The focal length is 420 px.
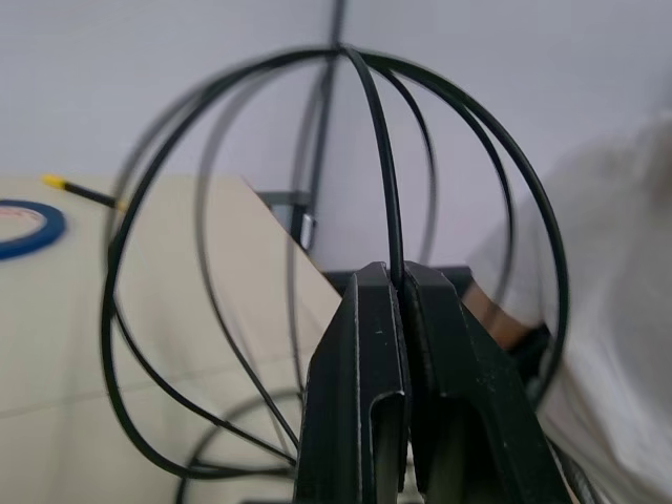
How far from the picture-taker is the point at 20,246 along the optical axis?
1.173 ft

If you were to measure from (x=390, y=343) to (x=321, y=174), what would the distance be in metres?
0.84

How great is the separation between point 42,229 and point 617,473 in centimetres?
56.5

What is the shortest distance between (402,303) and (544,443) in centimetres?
3.3

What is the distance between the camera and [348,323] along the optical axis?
0.07 meters

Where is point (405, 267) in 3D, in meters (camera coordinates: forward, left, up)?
(0.085, -0.015, -0.003)

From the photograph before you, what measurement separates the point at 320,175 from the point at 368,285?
2.707ft

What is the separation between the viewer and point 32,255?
0.36 meters

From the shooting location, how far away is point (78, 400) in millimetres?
229

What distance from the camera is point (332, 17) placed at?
75.4cm

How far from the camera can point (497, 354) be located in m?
0.06

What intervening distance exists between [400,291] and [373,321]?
0.048 feet

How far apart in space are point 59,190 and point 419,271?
0.53 m

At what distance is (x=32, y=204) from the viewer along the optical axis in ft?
1.45

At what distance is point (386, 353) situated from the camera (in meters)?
0.06

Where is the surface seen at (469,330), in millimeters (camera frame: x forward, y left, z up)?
(68, -22, -13)

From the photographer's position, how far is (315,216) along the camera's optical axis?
948 mm

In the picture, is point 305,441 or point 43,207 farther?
point 43,207

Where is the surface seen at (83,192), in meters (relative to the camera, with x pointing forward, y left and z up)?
(0.479, 0.290, 0.070)
